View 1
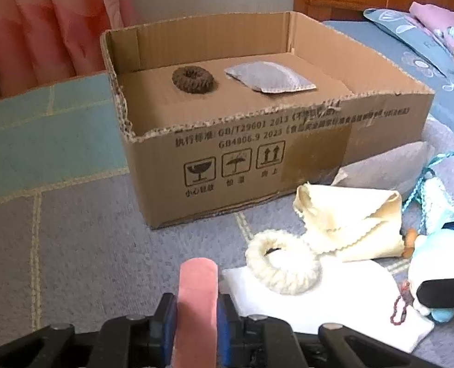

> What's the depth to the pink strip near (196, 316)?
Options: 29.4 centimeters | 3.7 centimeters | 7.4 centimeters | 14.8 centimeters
14.8 centimeters
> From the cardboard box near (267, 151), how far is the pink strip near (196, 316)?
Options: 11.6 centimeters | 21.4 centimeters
11.6 centimeters
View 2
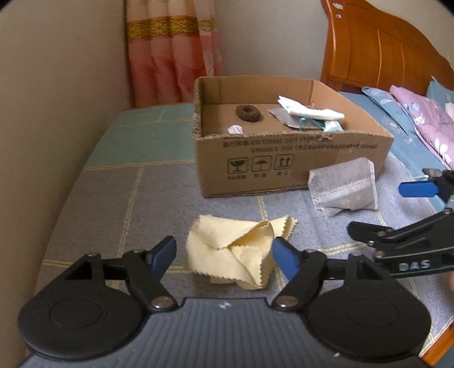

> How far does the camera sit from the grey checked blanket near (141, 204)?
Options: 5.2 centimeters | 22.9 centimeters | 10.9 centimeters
22.9 centimeters
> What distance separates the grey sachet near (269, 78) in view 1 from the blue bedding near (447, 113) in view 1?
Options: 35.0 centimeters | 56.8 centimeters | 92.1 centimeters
56.8 centimeters
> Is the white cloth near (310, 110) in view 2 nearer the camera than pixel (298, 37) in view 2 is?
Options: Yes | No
Yes
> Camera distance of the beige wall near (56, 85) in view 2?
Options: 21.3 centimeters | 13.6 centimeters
21.3 centimeters
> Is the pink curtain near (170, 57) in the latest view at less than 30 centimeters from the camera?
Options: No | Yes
No
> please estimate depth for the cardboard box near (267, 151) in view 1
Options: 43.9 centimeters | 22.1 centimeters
22.1 centimeters
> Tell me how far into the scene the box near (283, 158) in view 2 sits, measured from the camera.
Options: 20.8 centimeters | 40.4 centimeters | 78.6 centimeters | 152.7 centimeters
20.8 centimeters
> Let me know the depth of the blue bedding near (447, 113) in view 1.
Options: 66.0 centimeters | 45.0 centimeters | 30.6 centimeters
66.0 centimeters
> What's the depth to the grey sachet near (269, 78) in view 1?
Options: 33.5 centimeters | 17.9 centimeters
33.5 centimeters
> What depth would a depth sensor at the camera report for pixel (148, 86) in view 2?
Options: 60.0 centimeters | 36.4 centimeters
60.0 centimeters
